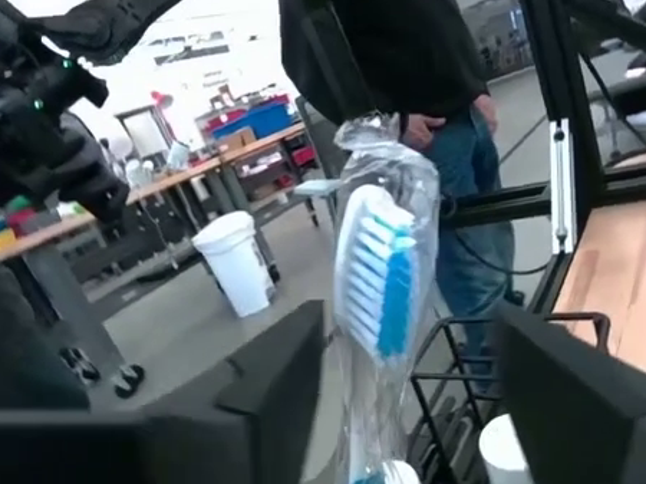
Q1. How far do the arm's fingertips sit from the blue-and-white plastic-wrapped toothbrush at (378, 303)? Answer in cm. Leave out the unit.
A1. 3.1

